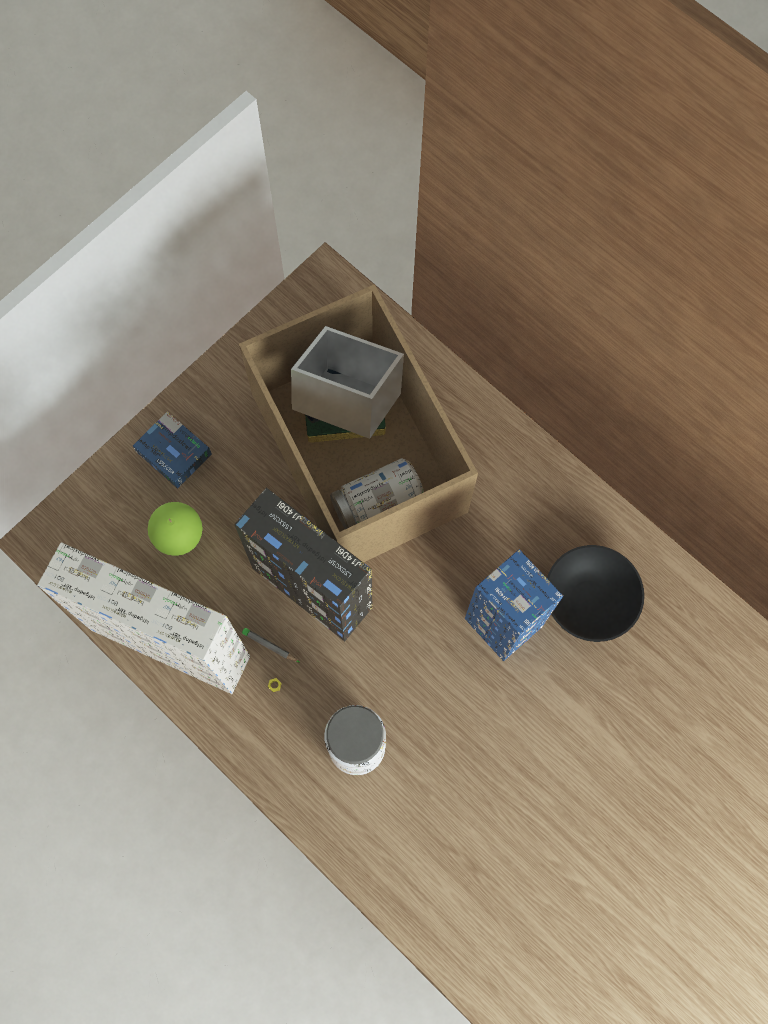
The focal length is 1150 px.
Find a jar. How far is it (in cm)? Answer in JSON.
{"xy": [376, 492], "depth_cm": 156.3}
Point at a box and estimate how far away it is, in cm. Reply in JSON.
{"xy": [306, 564], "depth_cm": 138.0}
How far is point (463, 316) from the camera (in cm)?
217.6
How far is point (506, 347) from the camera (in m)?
2.137
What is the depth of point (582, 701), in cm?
154.9
